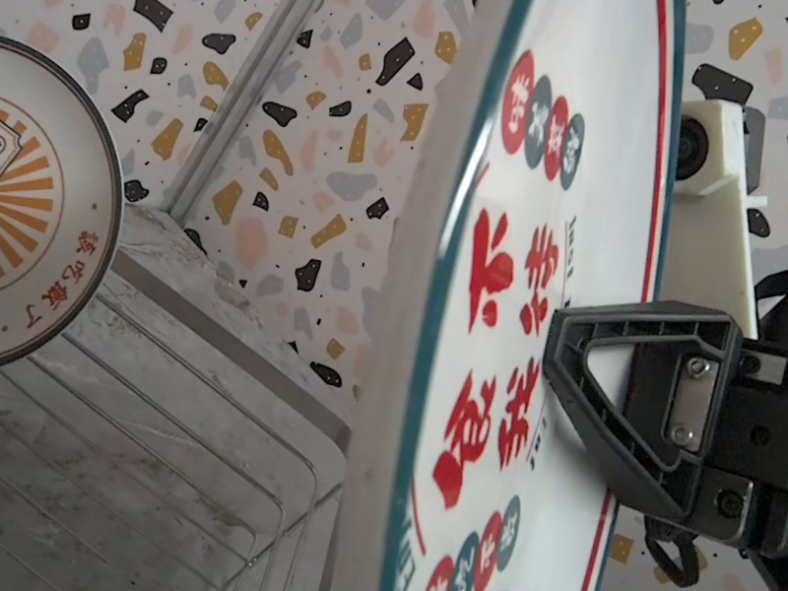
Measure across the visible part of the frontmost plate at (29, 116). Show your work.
Physical span ≈ 16.5 cm
Edge pixels: (0, 36), (47, 341)
Apparent span = √((47 - 0)² + (341 - 36)²) = 309 px
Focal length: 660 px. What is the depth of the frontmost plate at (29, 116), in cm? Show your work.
Distance from the camera = focal length · physical span / apparent span = 660 · 16.5 / 309 = 35.2 cm
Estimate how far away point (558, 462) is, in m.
0.207
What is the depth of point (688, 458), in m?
0.210
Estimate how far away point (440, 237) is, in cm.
6.8
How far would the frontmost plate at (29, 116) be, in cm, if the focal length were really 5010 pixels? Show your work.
Distance from the camera = focal length · physical span / apparent span = 5010 · 16.5 / 309 = 267.5 cm
